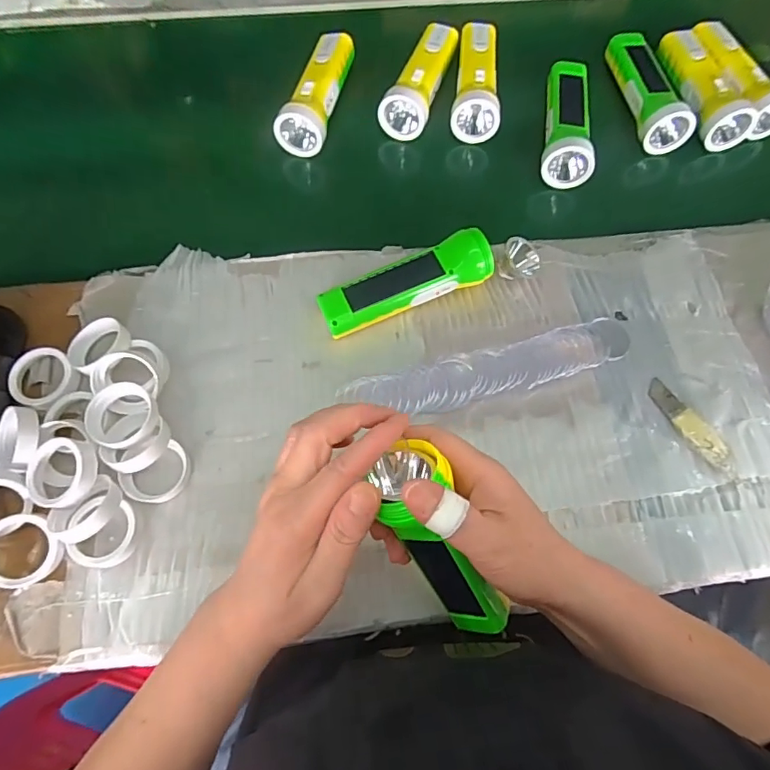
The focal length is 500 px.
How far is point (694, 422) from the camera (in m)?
0.454
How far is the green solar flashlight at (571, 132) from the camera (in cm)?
55.0
